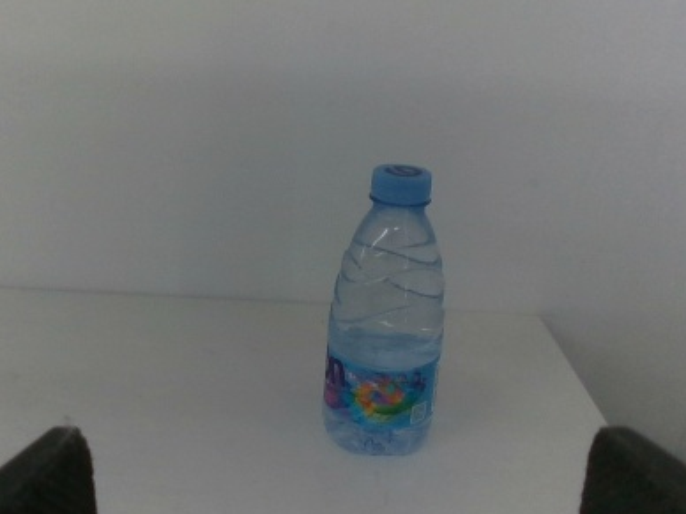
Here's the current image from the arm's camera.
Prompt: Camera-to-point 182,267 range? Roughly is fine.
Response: ~65 cm

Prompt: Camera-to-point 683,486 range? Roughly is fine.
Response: ~10 cm

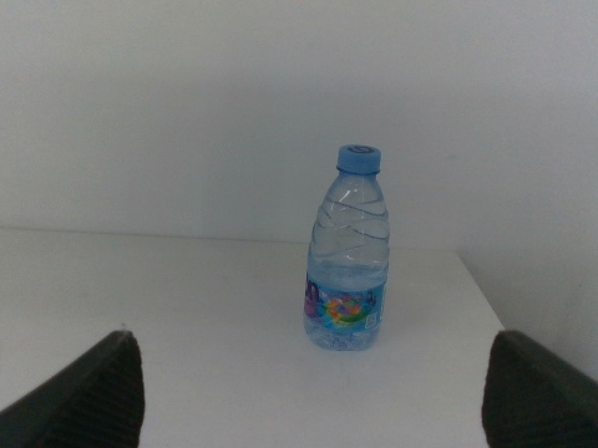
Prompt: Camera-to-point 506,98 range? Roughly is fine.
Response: ~61 cm

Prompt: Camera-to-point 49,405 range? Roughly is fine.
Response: ~8 cm

